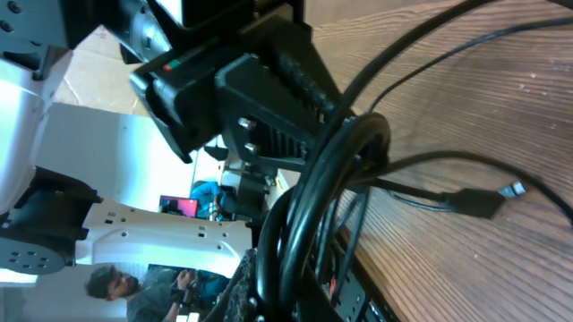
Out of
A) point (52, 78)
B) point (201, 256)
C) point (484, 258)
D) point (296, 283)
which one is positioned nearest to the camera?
point (296, 283)

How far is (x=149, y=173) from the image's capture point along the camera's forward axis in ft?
13.169

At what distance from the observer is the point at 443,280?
288mm

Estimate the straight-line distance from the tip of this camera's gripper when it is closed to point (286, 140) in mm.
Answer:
68

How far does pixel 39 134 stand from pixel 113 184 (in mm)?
4307

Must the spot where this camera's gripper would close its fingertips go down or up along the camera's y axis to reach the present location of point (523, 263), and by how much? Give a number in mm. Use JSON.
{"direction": "down", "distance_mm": 46}

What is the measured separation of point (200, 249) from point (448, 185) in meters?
0.289

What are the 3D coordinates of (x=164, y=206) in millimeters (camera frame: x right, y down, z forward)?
(-1157, 451, 2797)

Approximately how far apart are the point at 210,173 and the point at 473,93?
3.917 meters

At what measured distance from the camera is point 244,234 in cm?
38.4

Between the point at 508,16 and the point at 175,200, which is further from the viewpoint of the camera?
the point at 175,200

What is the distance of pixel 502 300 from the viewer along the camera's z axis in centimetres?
23.3

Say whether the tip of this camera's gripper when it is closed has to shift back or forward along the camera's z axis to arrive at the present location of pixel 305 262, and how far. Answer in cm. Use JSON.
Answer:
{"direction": "back", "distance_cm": 2.6}

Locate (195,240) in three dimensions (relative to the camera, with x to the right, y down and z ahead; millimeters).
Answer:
(-108, 98, 353)

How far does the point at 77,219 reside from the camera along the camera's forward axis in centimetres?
31.1

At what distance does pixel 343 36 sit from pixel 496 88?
40.8 centimetres

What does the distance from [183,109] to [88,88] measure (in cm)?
88.0

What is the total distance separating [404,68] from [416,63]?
0.084ft

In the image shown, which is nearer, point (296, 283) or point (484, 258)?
point (296, 283)

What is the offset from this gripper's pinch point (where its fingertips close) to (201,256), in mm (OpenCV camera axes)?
(-101, 84, 261)

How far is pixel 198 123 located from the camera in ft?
0.448

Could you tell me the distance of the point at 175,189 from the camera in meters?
4.099

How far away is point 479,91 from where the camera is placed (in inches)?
11.19

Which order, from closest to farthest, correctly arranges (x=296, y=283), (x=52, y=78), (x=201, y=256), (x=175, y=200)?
(x=296, y=283)
(x=52, y=78)
(x=201, y=256)
(x=175, y=200)

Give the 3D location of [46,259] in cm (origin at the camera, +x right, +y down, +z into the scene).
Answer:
(-24.8, 10.5, 30.0)

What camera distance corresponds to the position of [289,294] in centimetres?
6.5

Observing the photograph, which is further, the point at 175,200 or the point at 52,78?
the point at 175,200
